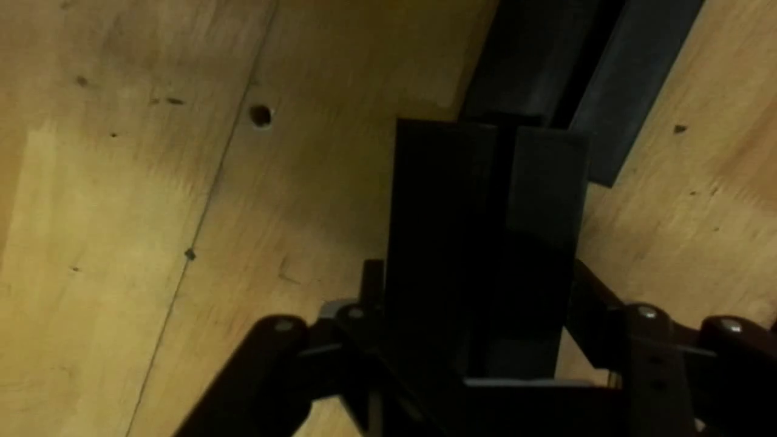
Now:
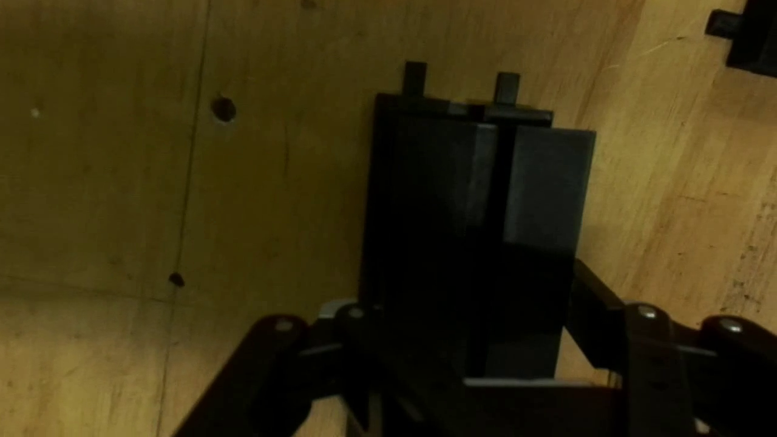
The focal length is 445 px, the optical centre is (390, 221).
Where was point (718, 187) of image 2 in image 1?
out of view
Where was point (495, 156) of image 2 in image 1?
moved
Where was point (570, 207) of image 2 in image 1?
moved
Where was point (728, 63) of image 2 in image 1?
out of view
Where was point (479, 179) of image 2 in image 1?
moved
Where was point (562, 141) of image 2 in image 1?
moved
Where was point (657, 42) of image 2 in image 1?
out of view
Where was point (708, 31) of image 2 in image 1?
out of view
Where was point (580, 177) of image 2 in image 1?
moved
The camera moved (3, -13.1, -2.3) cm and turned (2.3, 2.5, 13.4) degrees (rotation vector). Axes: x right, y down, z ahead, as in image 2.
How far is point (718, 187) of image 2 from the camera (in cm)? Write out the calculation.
Match in image 1: out of view, so can't triangulate
Depth by eye ~ 18.7 cm
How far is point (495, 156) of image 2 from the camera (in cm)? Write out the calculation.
Match in image 1: it moved, so can't triangulate
Depth by eye ~ 14.6 cm
